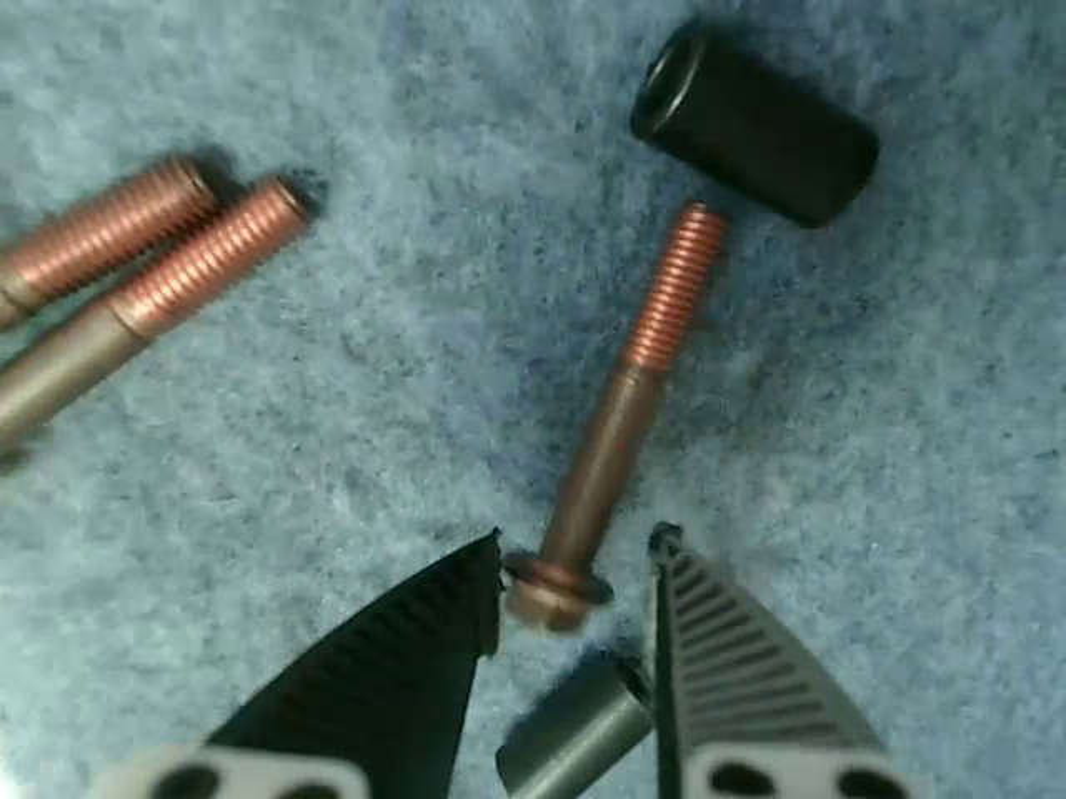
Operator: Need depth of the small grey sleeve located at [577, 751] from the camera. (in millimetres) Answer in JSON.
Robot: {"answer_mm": 155}
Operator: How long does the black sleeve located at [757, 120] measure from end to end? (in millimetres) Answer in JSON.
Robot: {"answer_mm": 35}
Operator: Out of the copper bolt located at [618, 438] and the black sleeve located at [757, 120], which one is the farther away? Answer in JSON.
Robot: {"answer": "copper bolt"}
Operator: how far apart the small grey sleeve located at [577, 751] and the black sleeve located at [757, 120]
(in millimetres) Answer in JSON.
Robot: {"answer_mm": 124}
